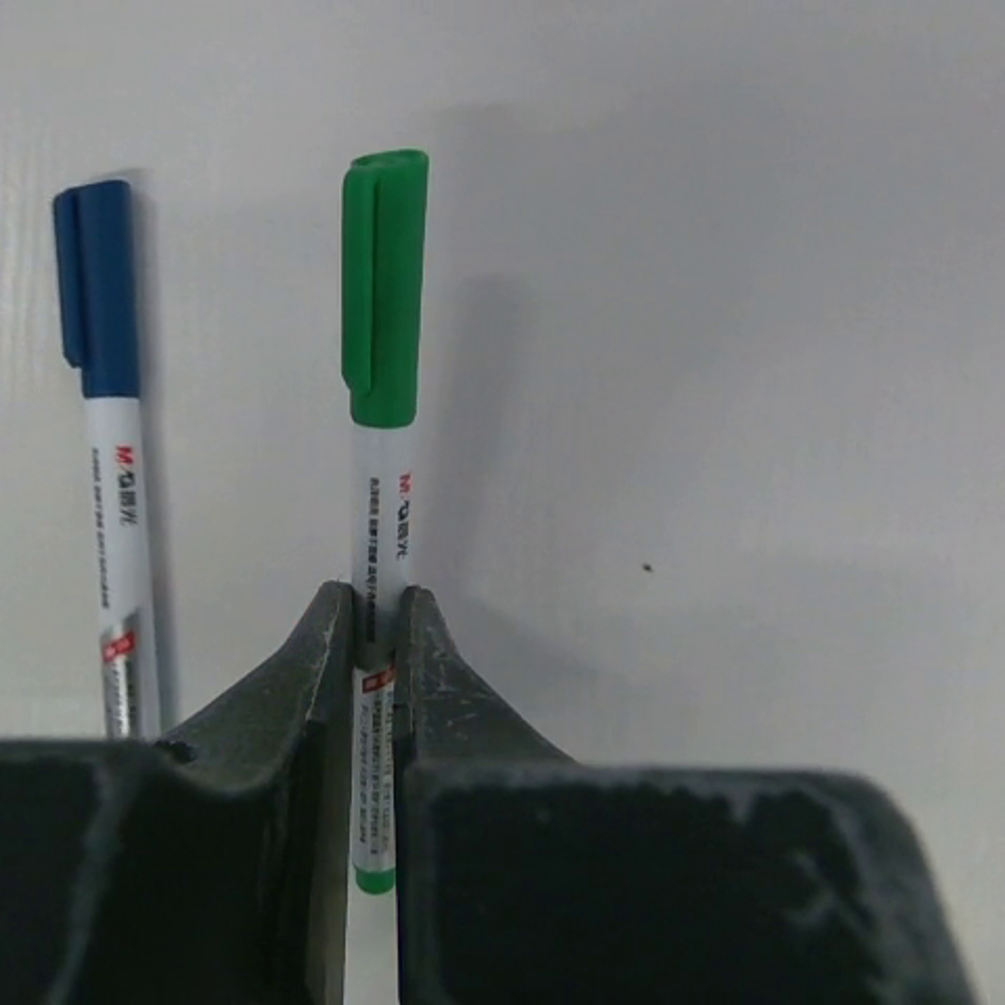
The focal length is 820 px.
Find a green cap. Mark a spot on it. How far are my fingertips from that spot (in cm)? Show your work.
Where the fingertips would meet: at (425, 611), depth ~ 14.9 cm
Green cap: at (386, 183), depth ~ 11.7 cm
Ahead = object depth - fingertip depth = 11.7 - 14.9 = -3.2 cm
Right of the fingertips ~ -0.6 cm
Down from the fingertips ~ -6.5 cm
Total distance = sqrt(ahead**2 + right**2 + down**2) = sqrt((-3.2)**2 + (-0.6)**2 + (-6.5)**2) = 7.3 cm
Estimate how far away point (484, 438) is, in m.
0.17
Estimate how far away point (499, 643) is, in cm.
17.5
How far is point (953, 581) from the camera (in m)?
0.18
